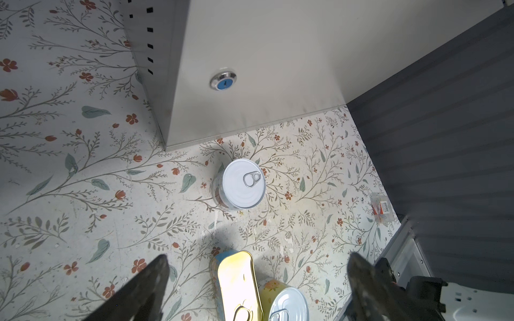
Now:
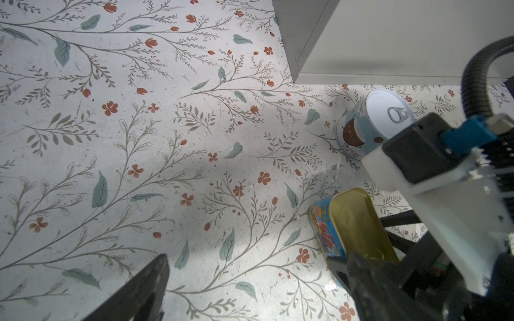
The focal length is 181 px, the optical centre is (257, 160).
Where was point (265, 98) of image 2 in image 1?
[132, 178]
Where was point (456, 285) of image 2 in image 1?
moved
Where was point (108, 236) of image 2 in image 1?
out of view
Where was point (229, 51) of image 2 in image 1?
[78, 131]
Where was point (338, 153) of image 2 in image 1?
[215, 210]
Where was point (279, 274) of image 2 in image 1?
out of view
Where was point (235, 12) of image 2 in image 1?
[81, 75]
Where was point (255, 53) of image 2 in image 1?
[115, 125]
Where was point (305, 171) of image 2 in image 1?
[183, 241]
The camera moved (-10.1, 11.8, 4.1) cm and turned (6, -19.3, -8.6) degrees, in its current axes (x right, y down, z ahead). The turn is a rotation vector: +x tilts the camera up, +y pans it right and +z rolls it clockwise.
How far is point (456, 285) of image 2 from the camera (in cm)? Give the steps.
In image 1: it moved, so can't triangulate
Depth by eye ≈ 10.3 cm
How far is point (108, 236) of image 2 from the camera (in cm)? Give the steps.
In image 1: out of view, so can't triangulate
Depth by eye ≈ 17.4 cm
